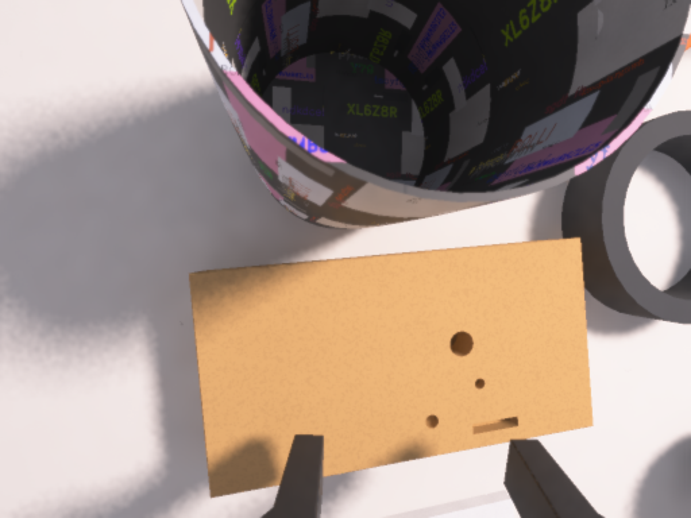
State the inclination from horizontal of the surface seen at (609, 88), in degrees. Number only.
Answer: 90
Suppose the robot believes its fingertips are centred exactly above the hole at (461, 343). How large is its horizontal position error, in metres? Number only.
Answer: 0.043
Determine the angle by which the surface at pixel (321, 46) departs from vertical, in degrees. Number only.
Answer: 5
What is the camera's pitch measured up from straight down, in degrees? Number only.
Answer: 10
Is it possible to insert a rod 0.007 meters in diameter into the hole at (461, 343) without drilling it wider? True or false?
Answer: True.
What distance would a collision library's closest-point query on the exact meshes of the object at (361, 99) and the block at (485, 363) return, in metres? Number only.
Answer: 0.011
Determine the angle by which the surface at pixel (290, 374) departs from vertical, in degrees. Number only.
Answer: 90
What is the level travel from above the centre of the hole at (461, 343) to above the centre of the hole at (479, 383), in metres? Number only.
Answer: 0.018
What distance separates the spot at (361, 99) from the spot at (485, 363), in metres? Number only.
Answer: 0.124
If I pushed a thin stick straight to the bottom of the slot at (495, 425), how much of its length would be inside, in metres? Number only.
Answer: 0.006
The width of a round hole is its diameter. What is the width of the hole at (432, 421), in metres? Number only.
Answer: 0.006
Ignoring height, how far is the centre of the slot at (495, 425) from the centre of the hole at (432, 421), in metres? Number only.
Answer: 0.028
